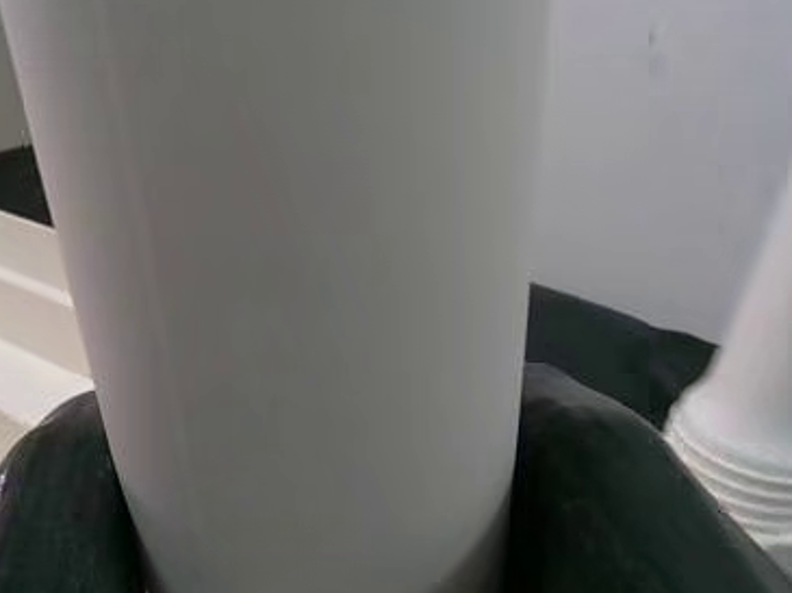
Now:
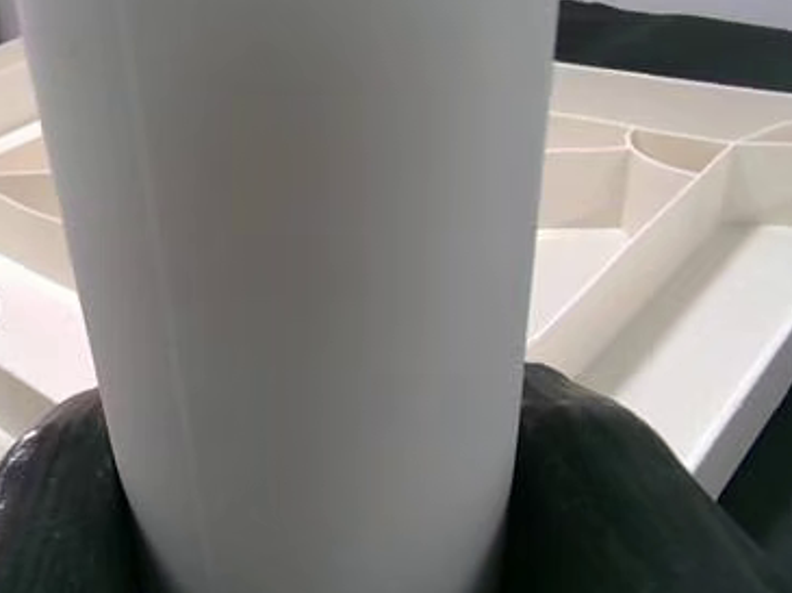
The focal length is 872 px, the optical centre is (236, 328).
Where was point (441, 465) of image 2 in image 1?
moved
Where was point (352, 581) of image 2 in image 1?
moved
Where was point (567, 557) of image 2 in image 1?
on the gripper
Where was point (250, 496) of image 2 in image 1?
moved
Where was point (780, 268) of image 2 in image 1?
out of view
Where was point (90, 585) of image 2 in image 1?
on the gripper
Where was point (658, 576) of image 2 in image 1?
on the gripper
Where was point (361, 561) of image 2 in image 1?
moved
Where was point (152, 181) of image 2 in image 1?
moved
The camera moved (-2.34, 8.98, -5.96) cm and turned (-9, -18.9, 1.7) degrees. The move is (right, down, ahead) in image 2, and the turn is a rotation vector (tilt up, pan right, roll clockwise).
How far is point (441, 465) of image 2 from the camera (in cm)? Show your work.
In image 1: it moved, so can't triangulate
Depth ~ 6.4 cm
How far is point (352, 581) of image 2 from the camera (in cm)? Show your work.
In image 1: it moved, so can't triangulate
Depth ~ 6.6 cm
